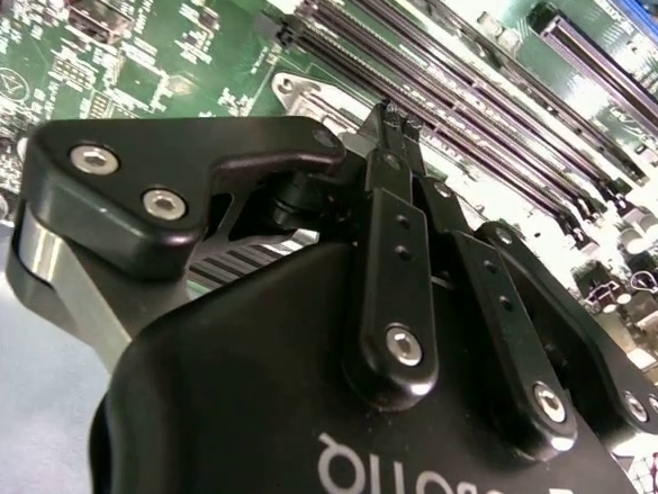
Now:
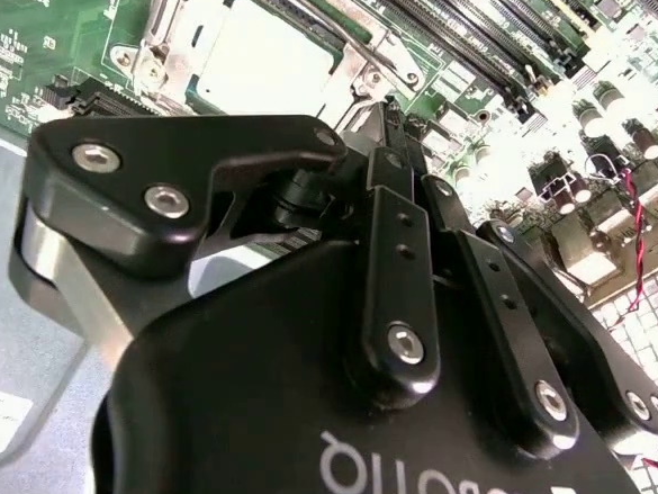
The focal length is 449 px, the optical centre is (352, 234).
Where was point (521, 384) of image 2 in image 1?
on the gripper
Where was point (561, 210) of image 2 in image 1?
[605, 310]
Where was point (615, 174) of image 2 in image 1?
[655, 285]
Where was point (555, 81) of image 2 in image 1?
[603, 211]
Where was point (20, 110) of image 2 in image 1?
hidden
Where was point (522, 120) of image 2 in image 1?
[578, 245]
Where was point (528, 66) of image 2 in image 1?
[580, 200]
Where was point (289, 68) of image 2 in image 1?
hidden
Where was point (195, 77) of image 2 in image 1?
hidden
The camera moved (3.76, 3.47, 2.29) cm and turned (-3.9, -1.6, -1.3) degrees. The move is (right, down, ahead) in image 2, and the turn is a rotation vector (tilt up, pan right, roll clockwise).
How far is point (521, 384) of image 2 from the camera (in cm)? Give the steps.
Match in image 1: it moves with the camera, so can't triangulate
Estimated depth ~ 7.5 cm
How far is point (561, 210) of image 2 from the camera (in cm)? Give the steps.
Match in image 1: (605, 310)
Lens distortion: small
Corrected for the turn = (605, 310) rotated by (3.9, 1.6, 1.3) degrees = (618, 286)
Disparity in y = 286 - 210 = 76 px
Pixels from centre = 286 - 234 = 52 px
Depth = (focal length * move down - pixels from centre * move ahead) / disparity = (449 * 3.47 - 52 * 2.29) / 76 = (1558.03 - 119.08) / 76 = 1438.95 / 76 = 18.9 cm
